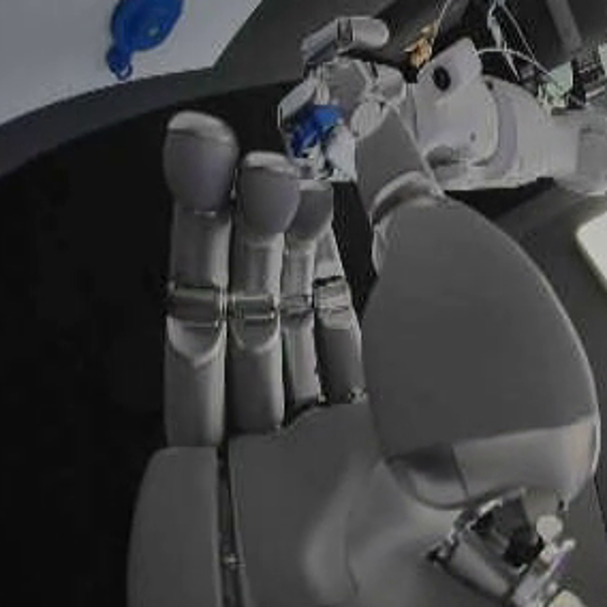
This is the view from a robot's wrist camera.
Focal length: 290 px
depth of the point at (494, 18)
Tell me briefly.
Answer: I'd say 72.6 centimetres.
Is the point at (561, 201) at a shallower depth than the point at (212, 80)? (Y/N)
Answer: N.
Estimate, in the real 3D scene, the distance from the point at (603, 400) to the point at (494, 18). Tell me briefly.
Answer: About 197.6 centimetres, straight-line.
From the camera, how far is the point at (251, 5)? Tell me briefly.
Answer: Close to 24.8 centimetres.
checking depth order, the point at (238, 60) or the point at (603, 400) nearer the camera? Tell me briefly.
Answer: It's the point at (238, 60).
